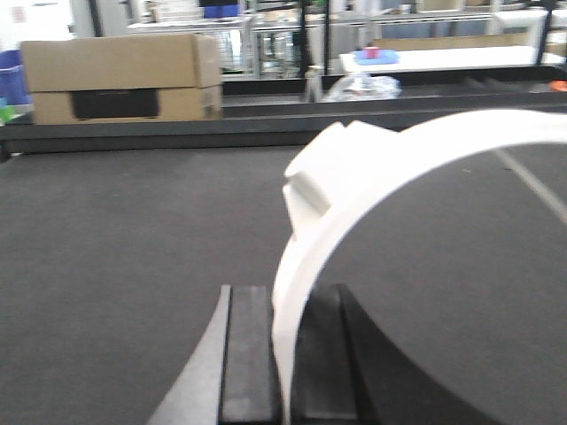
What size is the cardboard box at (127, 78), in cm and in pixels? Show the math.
Actual span ≈ 47.7 cm
Edges: (26, 81), (220, 76)
Span in the image = √((220 − 26)² + (81 − 76)²) = 194 px
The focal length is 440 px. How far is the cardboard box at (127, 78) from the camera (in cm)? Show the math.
Distance from the camera = focal length × actual span / span in the image = 440 × 47.7 / 194 = 108.2 cm
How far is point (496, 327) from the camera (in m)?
0.538
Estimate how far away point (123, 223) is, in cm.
82.4
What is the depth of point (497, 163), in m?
0.970
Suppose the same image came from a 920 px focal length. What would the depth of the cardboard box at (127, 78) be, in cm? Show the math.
Distance from the camera = focal length × actual span / span in the image = 920 × 47.7 / 194 = 226.2 cm
